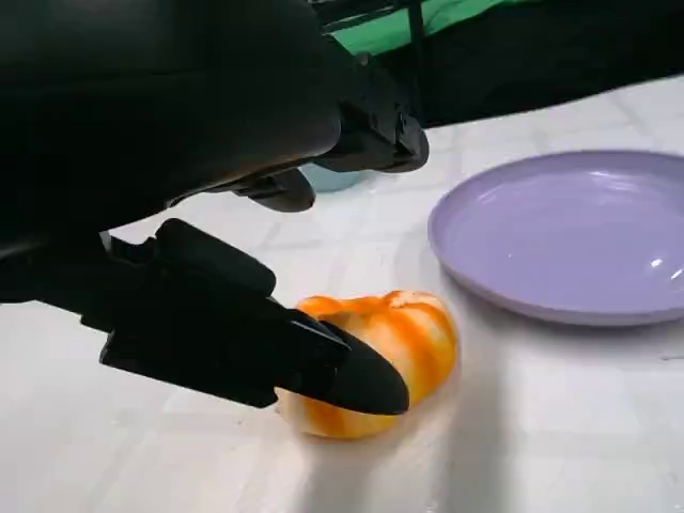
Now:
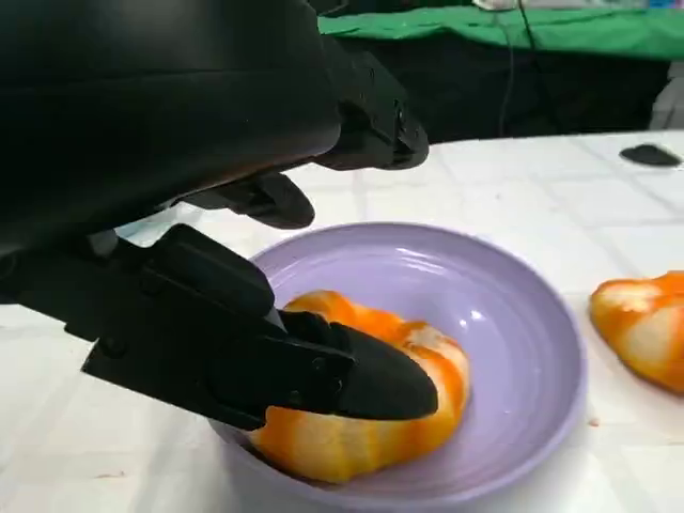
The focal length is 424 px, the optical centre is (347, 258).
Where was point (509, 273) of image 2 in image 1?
out of view
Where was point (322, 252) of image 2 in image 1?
[518, 178]
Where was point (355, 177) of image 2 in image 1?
[537, 123]
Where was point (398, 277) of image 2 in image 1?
[591, 191]
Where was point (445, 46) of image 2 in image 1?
out of view
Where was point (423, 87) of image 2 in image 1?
[603, 32]
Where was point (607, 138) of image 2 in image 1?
out of view
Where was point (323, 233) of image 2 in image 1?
[518, 161]
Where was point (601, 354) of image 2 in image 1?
out of view
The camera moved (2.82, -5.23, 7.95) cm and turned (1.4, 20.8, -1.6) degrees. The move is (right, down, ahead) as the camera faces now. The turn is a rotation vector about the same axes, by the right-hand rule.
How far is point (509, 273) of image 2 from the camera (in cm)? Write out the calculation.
Same point in image 1: out of view, so can't triangulate
Depth ≈ 26.1 cm
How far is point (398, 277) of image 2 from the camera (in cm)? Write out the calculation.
Same point in image 1: (591, 191)
Lens distortion: small
Without the rotation = (591, 191) rotated by (-1.4, -20.8, 1.6) degrees = (416, 213)
Disparity in y = 213 − 277 = -64 px
Pixels from centre = 213 − 258 = -45 px
Depth = (focal length × move down − pixels from centre × move ahead) / disparity = (424 × (-5.23) − (-45) × 7.95) / (-64) = (-2217.52 − (-357.75)) / (-64) = -1859.77 / (-64) = 29.1 cm
